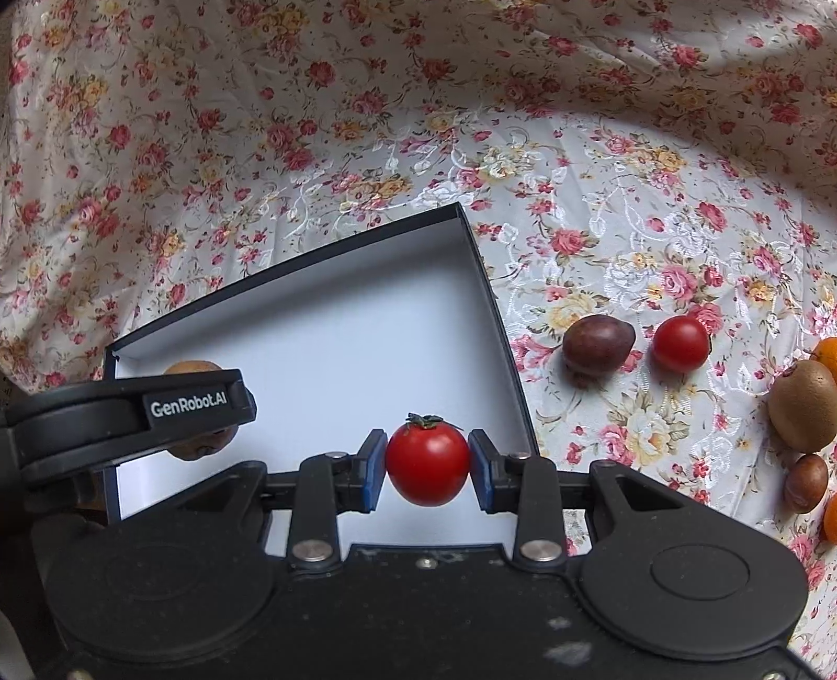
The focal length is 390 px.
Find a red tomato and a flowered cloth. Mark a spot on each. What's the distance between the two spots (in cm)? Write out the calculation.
Red tomato: pixel (428, 459), depth ≈ 12.0 cm
Flowered cloth: pixel (637, 159), depth ≈ 25.5 cm
Gap in the image plane ≈ 24.7 cm
Depth gap = 25.5 - 12.0 = 13.5 cm
Straight-line distance = √(gap in the image plane² + depth gap²) = √(24.7² + 13.5²) = 28.1 cm
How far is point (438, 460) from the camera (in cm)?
12.0
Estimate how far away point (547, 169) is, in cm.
26.8
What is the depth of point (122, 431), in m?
0.077
